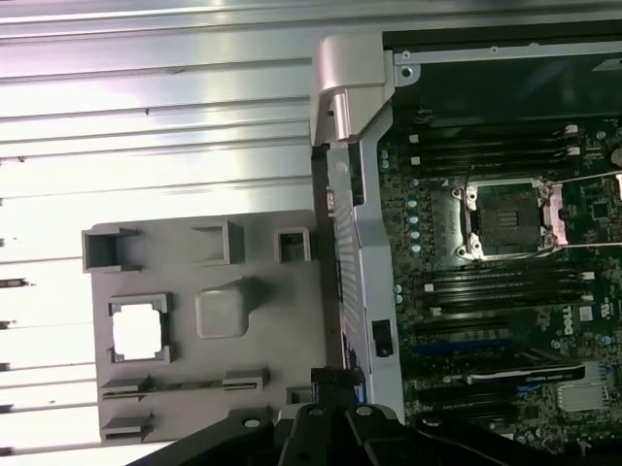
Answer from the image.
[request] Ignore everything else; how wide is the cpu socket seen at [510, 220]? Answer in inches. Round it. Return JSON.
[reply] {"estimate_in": 4}
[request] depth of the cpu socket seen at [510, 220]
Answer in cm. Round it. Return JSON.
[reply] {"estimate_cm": 36}
